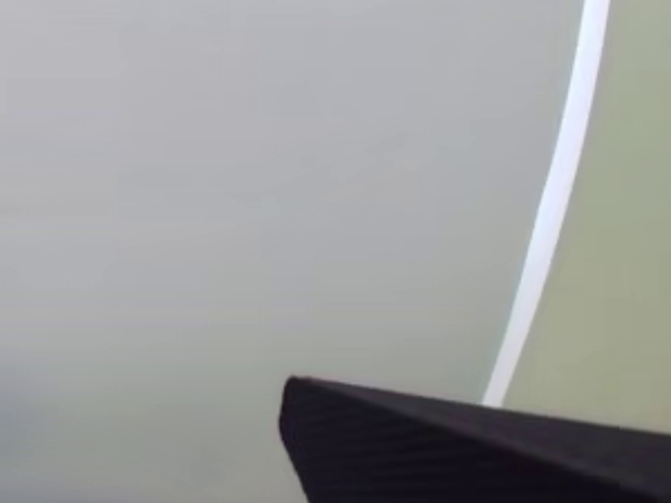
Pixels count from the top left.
From the lens, the surface at 97,52 is about 312 mm away.
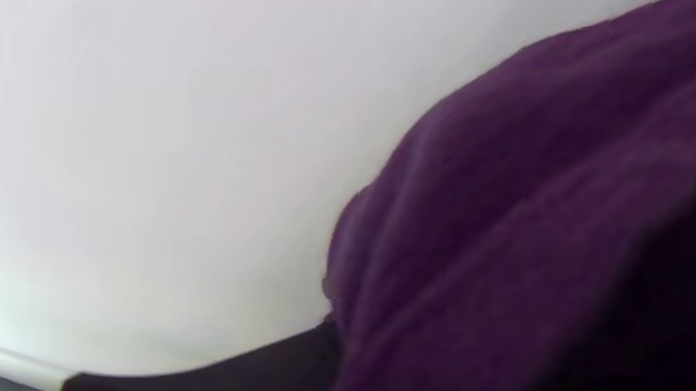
From the lens, the surface at 294,232 is about 583 mm away.
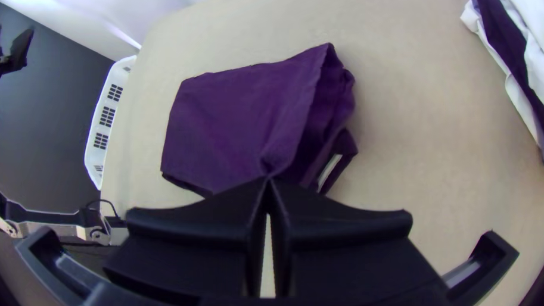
From the lens, the surface at 304,15 is about 272 mm away.
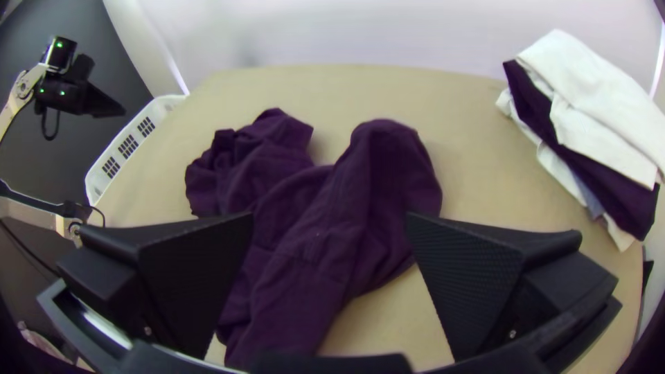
From the lens, the surface at 305,39 is about 628 mm away.
